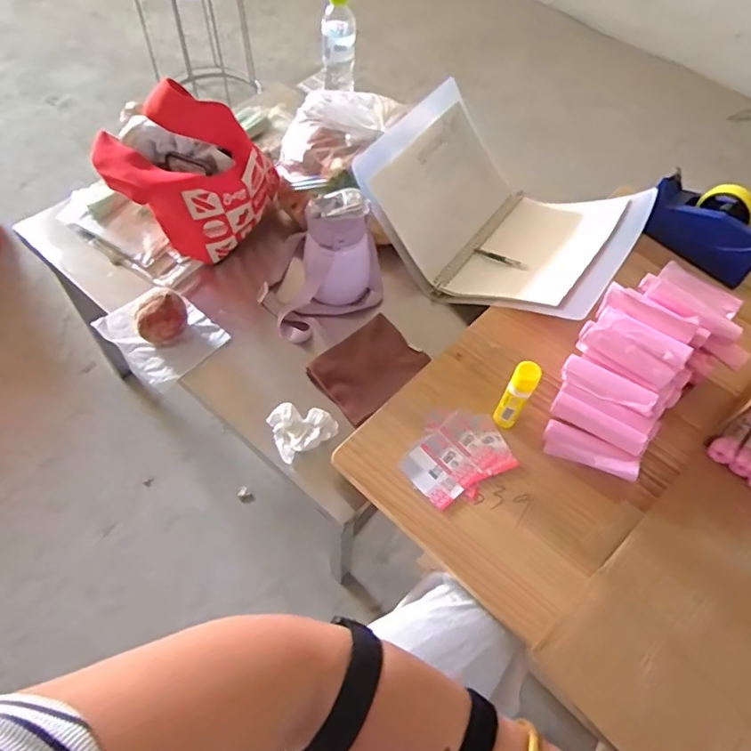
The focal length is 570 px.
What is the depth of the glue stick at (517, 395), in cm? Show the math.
Endpoints: (534, 362), (501, 428)
Physical size ≈ 9.5 cm
Apparent size = √((534 − 501)² + (428 − 362)²) = 74 px
Distance from the camera = focal length × physical size ÷ apparent size = 570 × 9.5 ÷ 74 = 73.2 cm
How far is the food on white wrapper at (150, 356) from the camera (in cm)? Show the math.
Endpoints: (132, 300), (192, 370)
Physical size ≈ 14.1 cm
Apparent size = √((192 − 132)² + (370 − 300)²) = 92 px
Distance from the camera = focal length × physical size ÷ apparent size = 570 × 14.1 ÷ 92 = 87.4 cm
